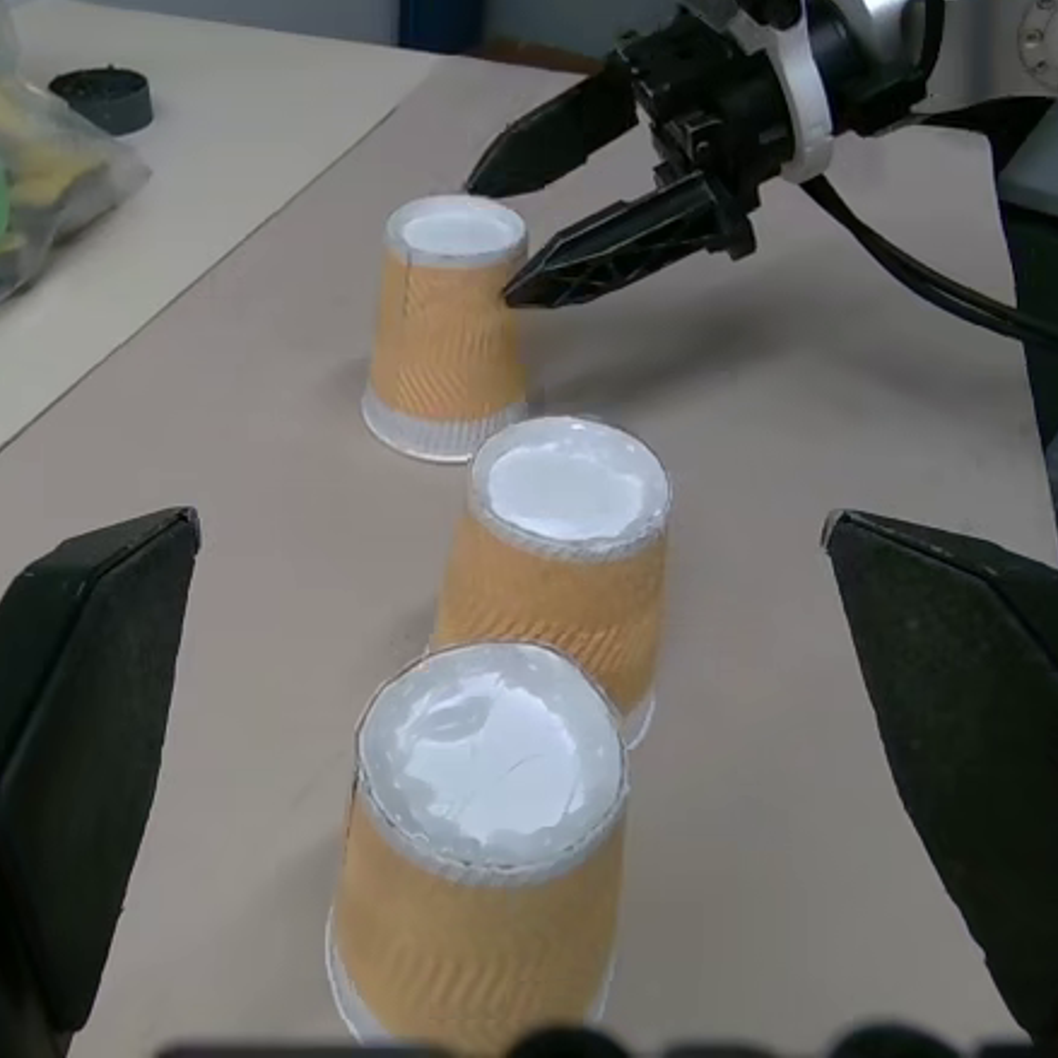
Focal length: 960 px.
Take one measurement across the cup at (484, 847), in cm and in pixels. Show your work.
Real size ~ 5.2 cm
Edge pixels: (347, 834), (620, 860)
Size in the image = sqrt((620 - 347)**2 + (860 - 834)**2) = 274 px
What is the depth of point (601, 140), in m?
0.374
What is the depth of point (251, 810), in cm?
25.2
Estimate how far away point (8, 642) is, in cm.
7.0
